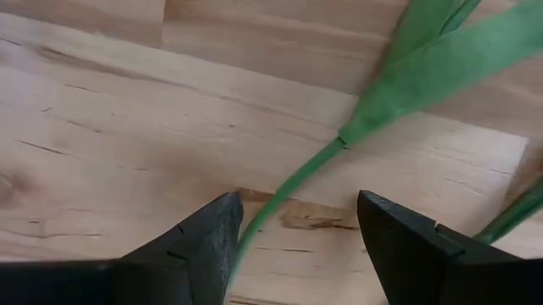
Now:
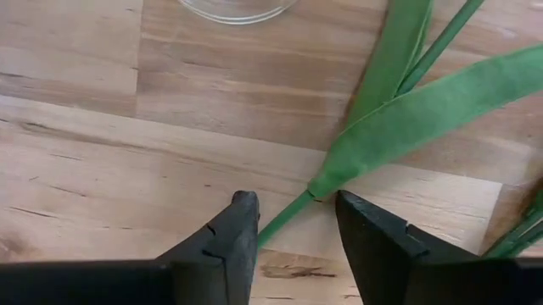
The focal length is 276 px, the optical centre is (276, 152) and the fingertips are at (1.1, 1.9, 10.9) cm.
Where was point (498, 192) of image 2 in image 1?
[523, 148]
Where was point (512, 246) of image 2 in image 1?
[535, 202]
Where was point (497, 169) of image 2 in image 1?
[524, 123]
